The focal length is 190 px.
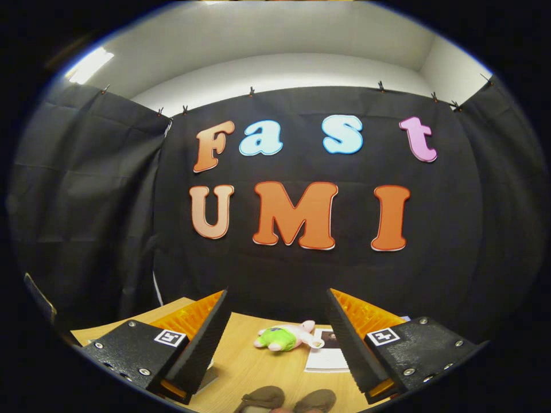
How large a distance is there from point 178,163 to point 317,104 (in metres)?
0.927

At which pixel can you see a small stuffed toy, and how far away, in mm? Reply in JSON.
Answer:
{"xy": [286, 336], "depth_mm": 449}

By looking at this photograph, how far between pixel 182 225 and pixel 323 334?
1008 millimetres

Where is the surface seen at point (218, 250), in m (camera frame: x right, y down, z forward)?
(-0.311, 0.270, 0.963)

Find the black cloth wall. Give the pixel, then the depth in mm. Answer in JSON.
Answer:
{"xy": [309, 269], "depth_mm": 806}

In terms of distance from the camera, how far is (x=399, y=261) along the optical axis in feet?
2.246

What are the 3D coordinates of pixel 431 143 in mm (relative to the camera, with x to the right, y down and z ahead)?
(796, -385, 662)

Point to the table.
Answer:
(246, 358)

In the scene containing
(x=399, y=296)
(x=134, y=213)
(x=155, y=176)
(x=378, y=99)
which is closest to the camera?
(x=399, y=296)

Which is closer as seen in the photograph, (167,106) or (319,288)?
(319,288)

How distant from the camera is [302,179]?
851mm

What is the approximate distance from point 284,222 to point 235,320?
0.567 m

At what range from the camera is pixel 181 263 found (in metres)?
1.044

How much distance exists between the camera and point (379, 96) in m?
0.749

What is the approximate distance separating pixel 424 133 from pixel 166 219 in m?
1.616

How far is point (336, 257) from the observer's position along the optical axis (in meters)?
0.777

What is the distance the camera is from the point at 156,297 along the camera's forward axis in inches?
39.08

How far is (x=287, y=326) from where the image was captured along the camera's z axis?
0.496m

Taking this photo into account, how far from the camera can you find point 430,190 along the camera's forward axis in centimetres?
66.3

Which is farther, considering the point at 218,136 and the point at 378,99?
the point at 218,136
